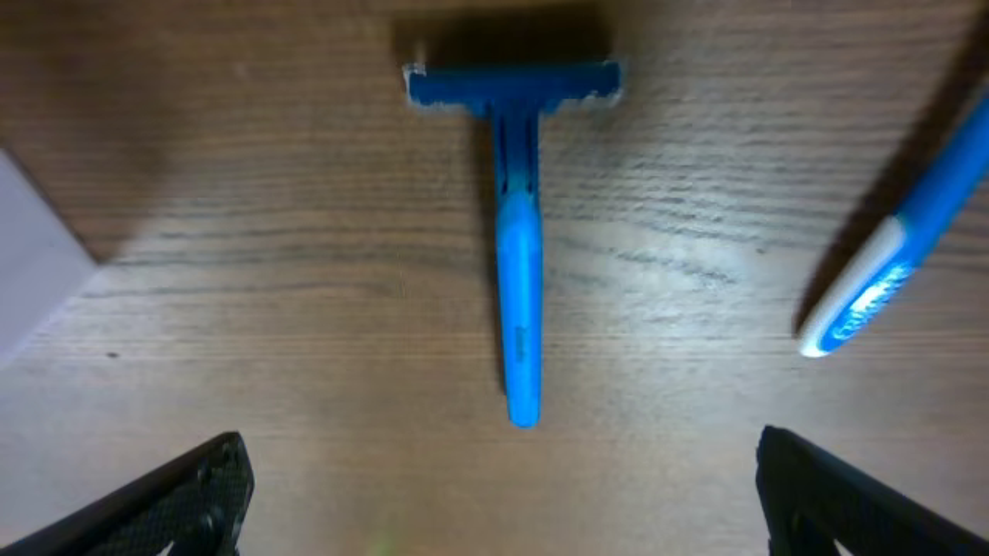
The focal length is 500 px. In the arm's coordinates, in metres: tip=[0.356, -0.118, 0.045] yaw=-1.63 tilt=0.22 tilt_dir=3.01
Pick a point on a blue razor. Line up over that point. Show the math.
Blue razor: at (506, 94)
Going straight down, the gripper lands at: (493, 308)
Gap right in the image ≈ 0.002 m
Gap up in the image ≈ 0.055 m
Image right, in the arm's axes = (cos(yaw), sin(yaw)) = (cos(-1.63), sin(-1.63)) = (-0.059, -0.998)
Image up, in the arm's axes = (-sin(yaw), cos(yaw)) = (0.998, -0.059)
Move = gap right * image right + gap up * image up = 0.002 * (-0.059, -0.998) + 0.055 * (0.998, -0.059) = (0.055, -0.005) m
New position = tip + move = (0.356, -0.118) + (0.055, -0.005) = (0.411, -0.123) m
Length of the move = sqrt(0.055^2 + (-0.005)^2) = 0.055 m
Lined up before the move (within 0.02 m)? 0.055 >= 0.02, so no
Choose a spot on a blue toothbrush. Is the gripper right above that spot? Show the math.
Blue toothbrush: at (901, 241)
Going straight down, the gripper lands at: (493, 308)
Gap right in the image ≈ 0.094 m
Gap up in the image ≈ 0.022 m
Image right, in the arm's axes = (cos(yaw), sin(yaw)) = (cos(-1.63), sin(-1.63)) = (-0.059, -0.998)
Image up, in the arm's axes = (-sin(yaw), cos(yaw)) = (0.998, -0.059)
Move = gap right * image right + gap up * image up = 0.094 * (-0.059, -0.998) + 0.022 * (0.998, -0.059) = (0.016, -0.095) m
New position = tip + move = (0.356, -0.118) + (0.016, -0.095) = (0.372, -0.213) m
Length of the move = sqrt(0.016^2 + (-0.095)^2) = 0.096 m
Lined up (within 0.02 m)? 0.096 >= 0.02, so no
